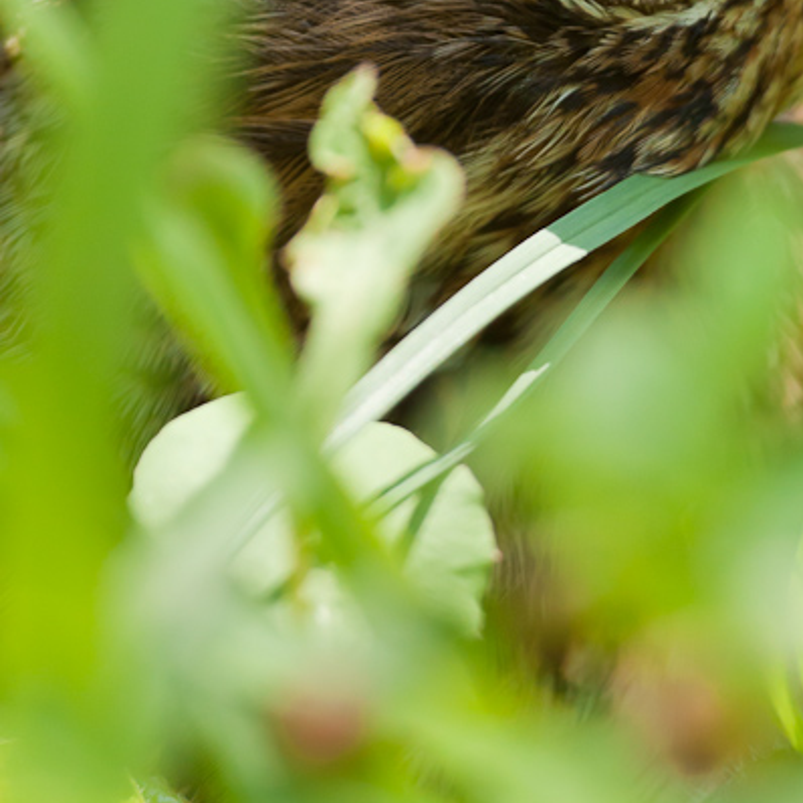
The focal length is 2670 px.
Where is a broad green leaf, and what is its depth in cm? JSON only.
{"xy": [366, 475], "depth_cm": 14.3}
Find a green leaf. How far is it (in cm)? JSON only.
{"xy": [541, 271], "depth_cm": 15.7}
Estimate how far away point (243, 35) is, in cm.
18.1
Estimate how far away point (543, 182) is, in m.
0.184
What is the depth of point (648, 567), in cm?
12.7
